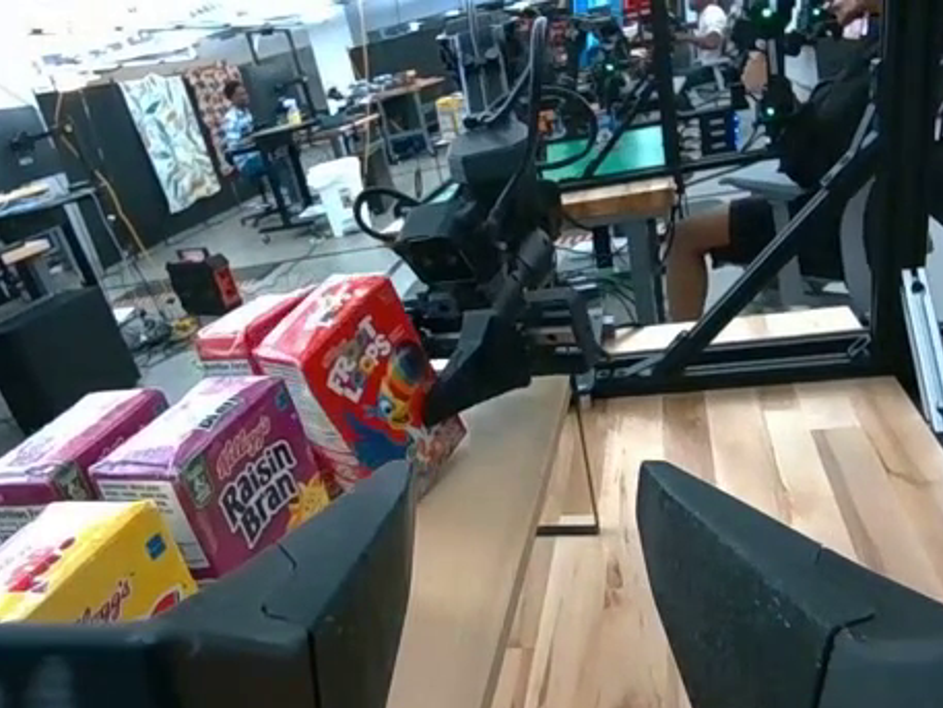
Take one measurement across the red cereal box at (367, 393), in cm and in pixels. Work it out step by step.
Physical size ≈ 12.6 cm
Edges: (309, 297), (424, 488)
Size in the image = sqrt((424 - 309)^2 + (488 - 297)^2) = 223 px
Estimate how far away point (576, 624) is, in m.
0.471
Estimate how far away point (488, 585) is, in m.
0.317
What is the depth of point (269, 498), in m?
0.281
